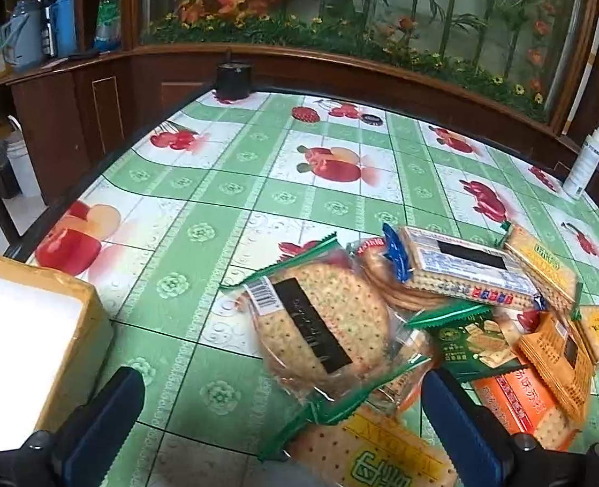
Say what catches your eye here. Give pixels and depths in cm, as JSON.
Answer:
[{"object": "yellow cracker pack", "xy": [382, 465], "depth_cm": 12.5}]

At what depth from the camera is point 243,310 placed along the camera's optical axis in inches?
8.05

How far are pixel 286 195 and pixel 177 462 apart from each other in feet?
0.781

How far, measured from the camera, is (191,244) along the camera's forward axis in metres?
0.242

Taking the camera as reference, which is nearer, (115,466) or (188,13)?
(115,466)

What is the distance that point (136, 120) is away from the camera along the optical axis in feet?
3.945

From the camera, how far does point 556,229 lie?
36.4 centimetres

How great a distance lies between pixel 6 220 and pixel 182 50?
33.34 inches

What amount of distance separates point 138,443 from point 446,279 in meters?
0.196

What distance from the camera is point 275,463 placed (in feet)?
0.449

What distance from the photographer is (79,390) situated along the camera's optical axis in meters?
0.123

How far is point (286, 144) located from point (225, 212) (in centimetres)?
15.2

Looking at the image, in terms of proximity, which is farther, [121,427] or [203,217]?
[203,217]

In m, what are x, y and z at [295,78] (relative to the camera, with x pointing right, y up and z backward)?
(-0.009, 0.587, -1.069)

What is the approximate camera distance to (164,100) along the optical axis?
1142 millimetres

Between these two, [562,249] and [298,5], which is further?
[298,5]

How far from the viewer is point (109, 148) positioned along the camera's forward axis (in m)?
1.203

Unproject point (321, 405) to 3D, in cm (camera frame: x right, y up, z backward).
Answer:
(1.0, -7.0, -13.1)
